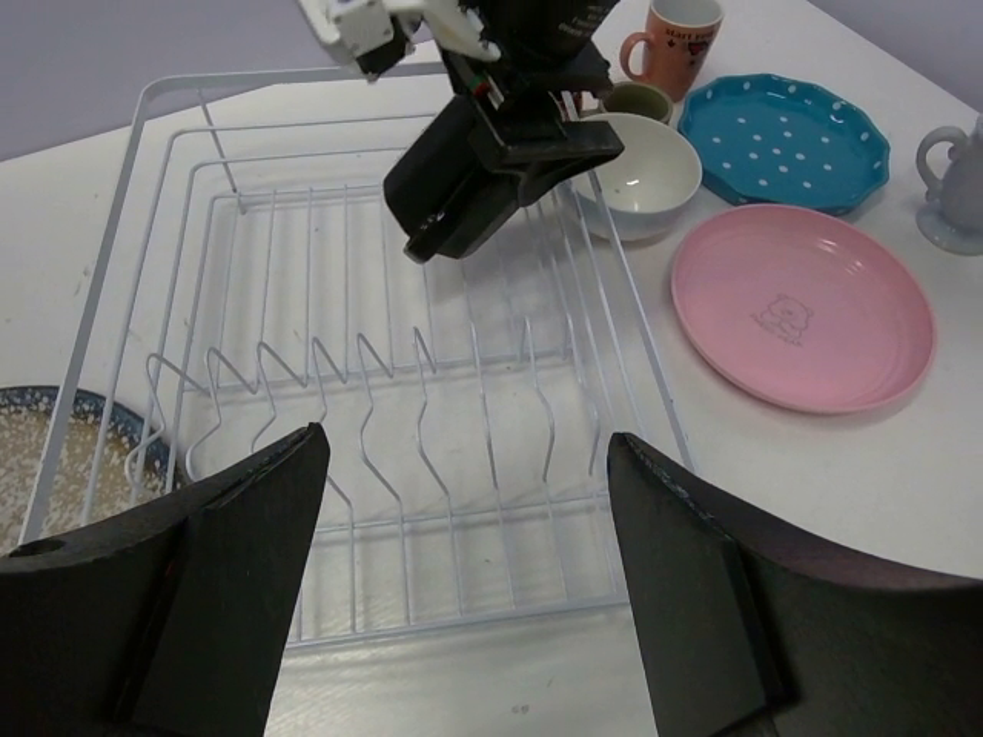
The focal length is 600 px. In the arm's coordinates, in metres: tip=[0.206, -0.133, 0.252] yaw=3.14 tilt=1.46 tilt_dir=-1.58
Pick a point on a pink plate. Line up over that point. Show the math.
Pink plate: pixel (802, 304)
Where the gripper would land: (463, 625)
Error right in the image ≈ 0.265 m
Error up in the image ≈ 0.245 m
Image right, in the arm's axes = (cos(yaw), sin(yaw)) = (cos(3.14), sin(3.14)) = (-1.000, 0.002)
Image up, in the arm's axes = (-sin(yaw), cos(yaw)) = (-0.002, -1.000)
Move = error right × image right + error up × image up = 0.265 × (-1.000, 0.002) + 0.245 × (-0.002, -1.000) = (-0.265, -0.244) m
Goal = tip + move = (0.206, -0.133) + (-0.265, -0.244) = (-0.059, -0.377) m
Length of the move = √((-0.265)² + (-0.244)²) = 0.360 m
Lined up already (within 0.02 m)? 0.360 ≥ 0.02, so no
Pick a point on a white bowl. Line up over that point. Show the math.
White bowl: pixel (638, 175)
Where the gripper would land: (463, 625)
Error right in the image ≈ 0.140 m
Error up in the image ≈ 0.369 m
Image right, in the arm's axes = (cos(yaw), sin(yaw)) = (cos(3.14), sin(3.14)) = (-1.000, 0.002)
Image up, in the arm's axes = (-sin(yaw), cos(yaw)) = (-0.002, -1.000)
Move = error right × image right + error up × image up = 0.140 × (-1.000, 0.002) + 0.369 × (-0.002, -1.000) = (-0.141, -0.369) m
Goal = tip + move = (0.206, -0.133) + (-0.141, -0.369) = (0.065, -0.502) m
Length of the move = √((-0.141)² + (-0.369)²) = 0.395 m
Lined up already (within 0.02 m)? 0.395 ≥ 0.02, so no
